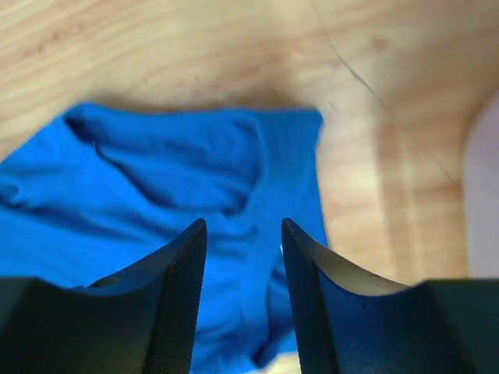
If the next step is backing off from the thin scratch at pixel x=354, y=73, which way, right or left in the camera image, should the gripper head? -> Left
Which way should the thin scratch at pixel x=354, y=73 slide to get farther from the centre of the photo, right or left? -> Right
